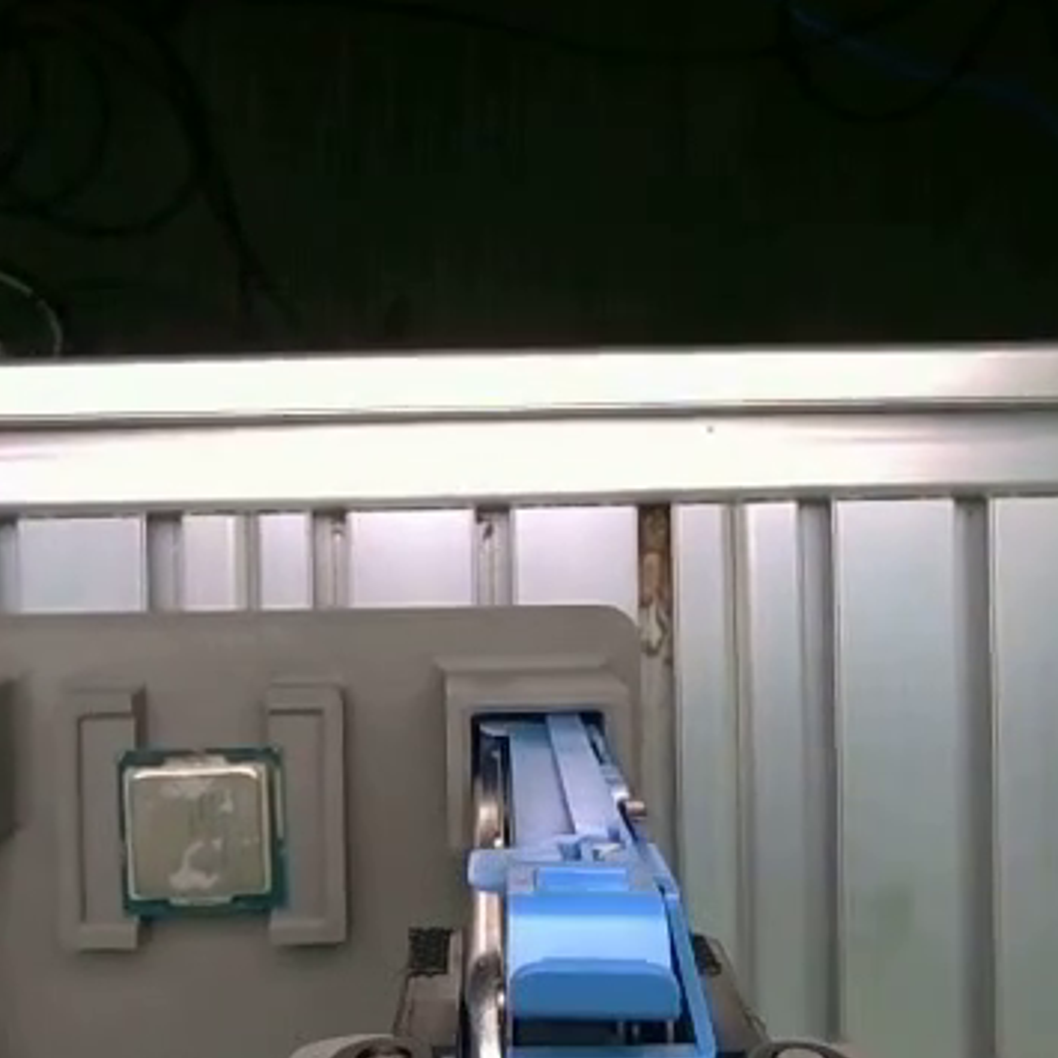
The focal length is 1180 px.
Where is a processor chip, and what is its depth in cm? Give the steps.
Location: (195, 809)
Opposite edges: (199, 753), (203, 911)
Apparent size = sqrt((203 - 199)^2 + (911 - 753)^2) = 158 px
Real size ≈ 3.6 cm
Distance = focal length * real size / apparent size = 1180 * 3.6 / 158 = 26.9 cm
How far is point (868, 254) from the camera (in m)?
1.147
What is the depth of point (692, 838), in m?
0.292
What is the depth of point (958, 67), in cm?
114.8
